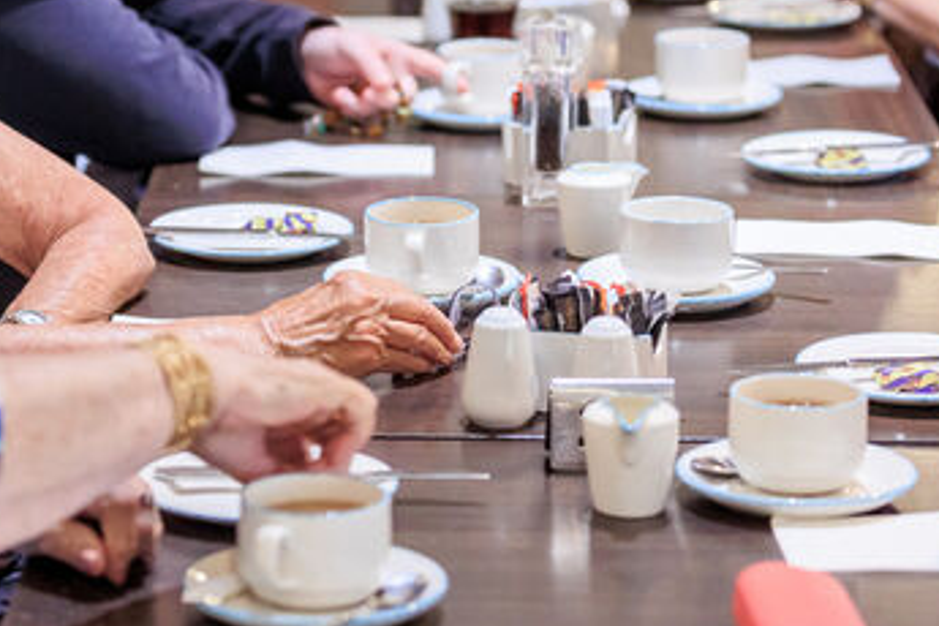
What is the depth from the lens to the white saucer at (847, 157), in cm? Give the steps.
Opposite edges: (740, 155), (933, 155)
Actual span across the line of sight ≈ 20.1 cm
Span in the image = 933 - 740 = 193 px
Focal length ≈ 2370 px
Depth = focal length × actual span / span in the image = 2370 × 20.1 / 193 = 246.8 cm
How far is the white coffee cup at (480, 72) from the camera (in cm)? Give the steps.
Opposite edges: (438, 54), (521, 54)
Actual span across the line of sight ≈ 9.6 cm
Span in the image = 521 - 438 = 83 px
Depth = focal length × actual span / span in the image = 2370 × 9.6 / 83 = 274.1 cm
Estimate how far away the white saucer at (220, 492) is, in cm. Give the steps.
Opposite edges: (147, 483), (401, 483)
Actual span across the line of sight ≈ 16.5 cm
Span in the image = 401 - 147 = 254 px
Depth = focal length × actual span / span in the image = 2370 × 16.5 / 254 = 154.0 cm
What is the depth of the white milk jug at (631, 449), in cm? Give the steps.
Opposite edges: (631, 393), (631, 521)
Actual span across the line of sight ≈ 8.2 cm
Span in the image = 521 - 393 = 128 px
Depth = focal length × actual span / span in the image = 2370 × 8.2 / 128 = 151.8 cm
